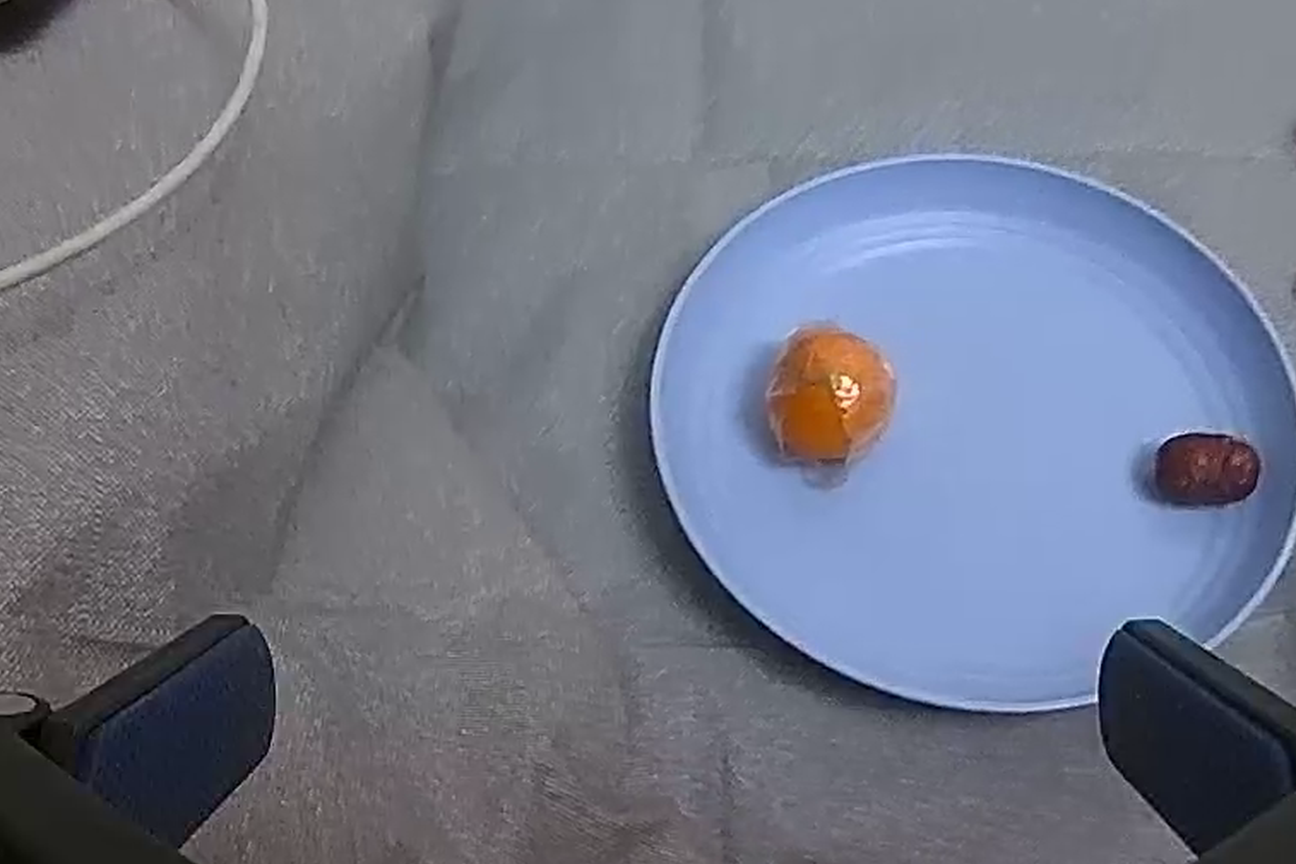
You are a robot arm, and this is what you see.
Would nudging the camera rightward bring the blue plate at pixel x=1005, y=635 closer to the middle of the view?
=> Yes.
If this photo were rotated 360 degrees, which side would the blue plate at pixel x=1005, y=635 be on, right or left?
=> Right.
